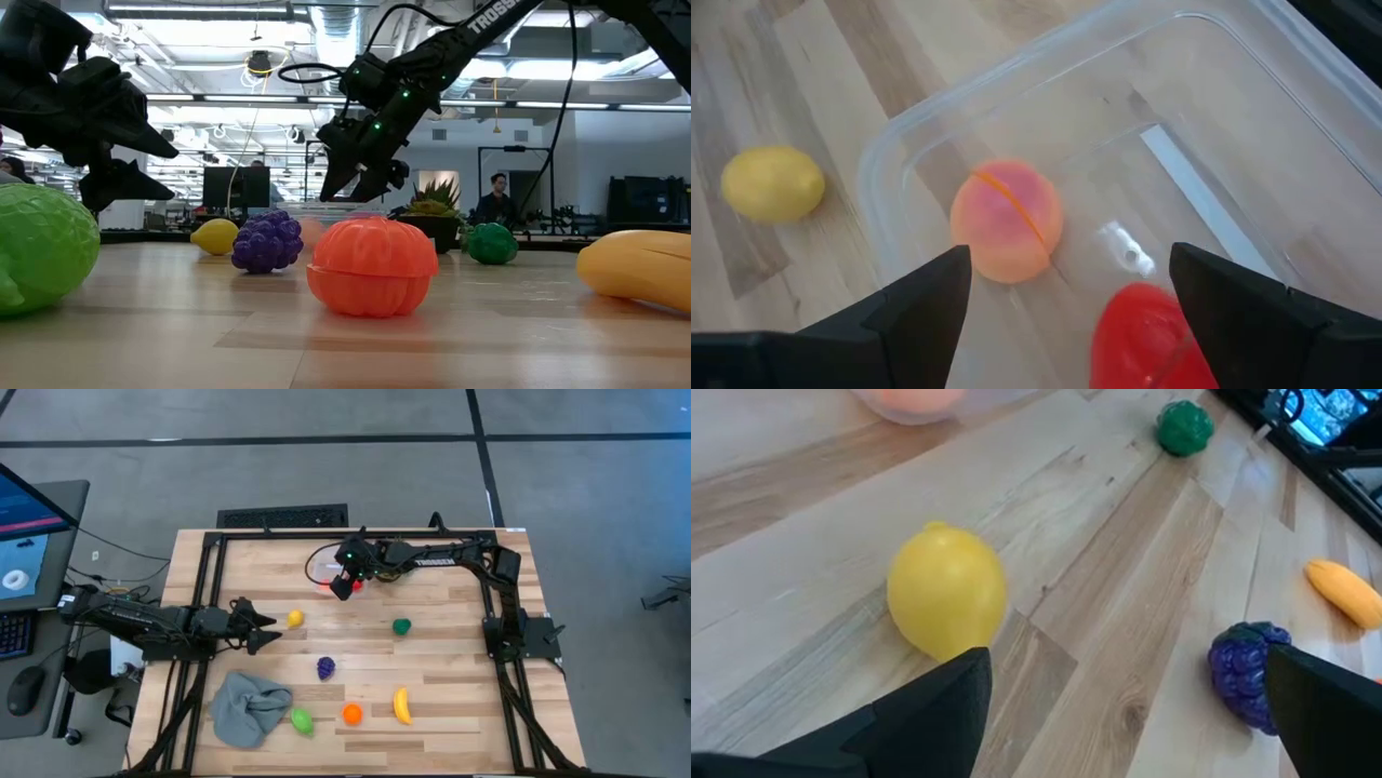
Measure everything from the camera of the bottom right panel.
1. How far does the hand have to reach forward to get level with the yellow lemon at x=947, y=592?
Something like 4.6 cm.
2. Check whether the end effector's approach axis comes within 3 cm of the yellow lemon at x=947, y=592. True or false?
false
